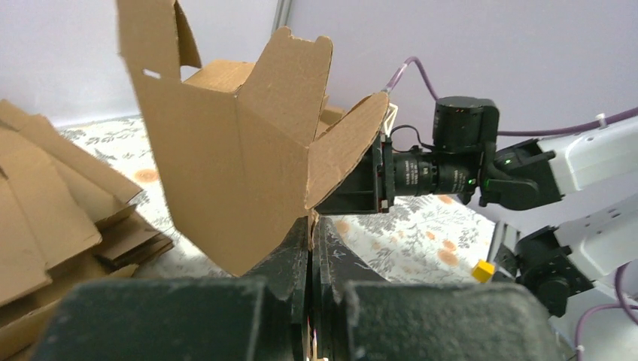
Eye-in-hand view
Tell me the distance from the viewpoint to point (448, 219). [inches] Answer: About 27.0 inches from the camera.
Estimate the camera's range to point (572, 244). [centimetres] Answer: The depth is 39.3 centimetres.
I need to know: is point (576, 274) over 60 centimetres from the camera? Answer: no
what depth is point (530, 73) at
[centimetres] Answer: Roughly 63.6 centimetres.
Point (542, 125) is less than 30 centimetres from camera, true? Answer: no
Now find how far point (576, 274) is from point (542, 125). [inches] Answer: Around 14.7 inches, point to point.
